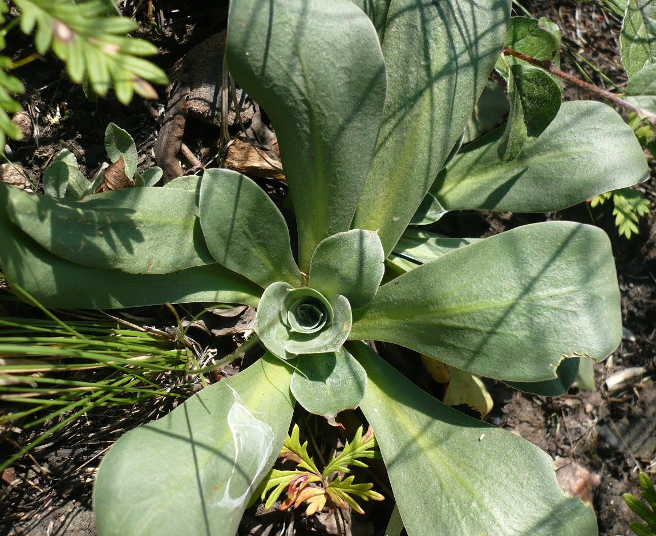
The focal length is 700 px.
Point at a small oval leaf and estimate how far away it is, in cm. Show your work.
Location: (245, 230)
Edges: (206, 170), (295, 286)
Span in the image = sqrt((295 - 206)^2 + (286 - 170)^2) = 146 px
True span ≈ 3.5 cm
Distance = focal length * true span / span in the image = 700 * 3.5 / 146 = 16.8 cm
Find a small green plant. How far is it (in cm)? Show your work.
Location: (318, 479)
Edges: (255, 492), (375, 456)
Span in the image = sqrt((375 - 255)^2 + (492 - 456)^2) = 125 px
True span ≈ 3.1 cm
Distance = focal length * true span / span in the image = 700 * 3.1 / 125 = 17.4 cm
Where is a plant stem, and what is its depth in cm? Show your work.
Location: (228, 357)
Edges: (187, 373), (259, 339)
Span in the image = sqrt((259 - 187)^2 + (373 - 339)^2) = 80 px
True span ≈ 1.7 cm
Distance = focal length * true span / span in the image = 700 * 1.7 / 80 = 14.9 cm
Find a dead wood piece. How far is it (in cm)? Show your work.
Location: (171, 135)
Edges: (165, 183), (181, 86)
Span in the image = sqrt((181 - 165)^2 + (183 - 86)^2) = 98 px
True span ≈ 2.7 cm
Distance = focal length * true span / span in the image = 700 * 2.7 / 98 = 19.3 cm
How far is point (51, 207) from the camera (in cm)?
14.9
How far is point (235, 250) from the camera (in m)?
0.17
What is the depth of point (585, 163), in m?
0.18
